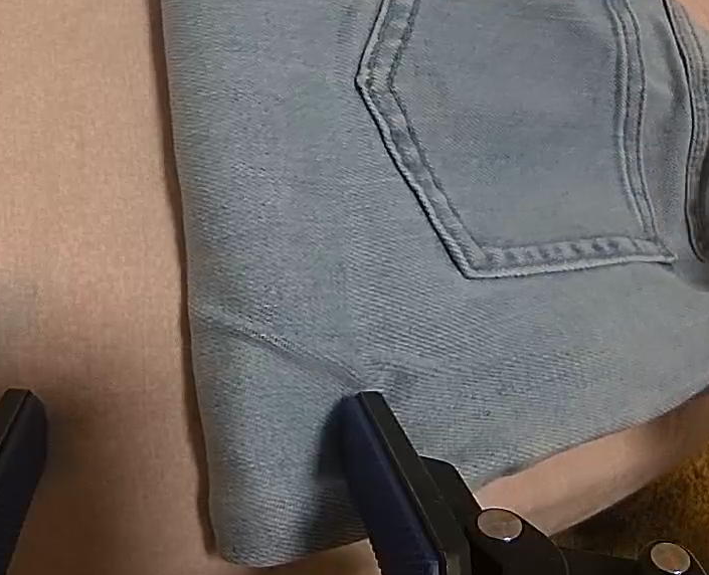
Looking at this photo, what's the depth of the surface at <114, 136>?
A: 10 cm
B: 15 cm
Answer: B
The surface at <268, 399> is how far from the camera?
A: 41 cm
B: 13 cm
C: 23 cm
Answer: B
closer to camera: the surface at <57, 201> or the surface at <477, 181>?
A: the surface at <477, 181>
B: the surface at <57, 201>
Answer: B
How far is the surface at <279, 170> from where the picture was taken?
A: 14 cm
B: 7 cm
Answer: A
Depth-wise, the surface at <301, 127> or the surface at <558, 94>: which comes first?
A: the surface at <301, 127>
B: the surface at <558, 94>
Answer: A
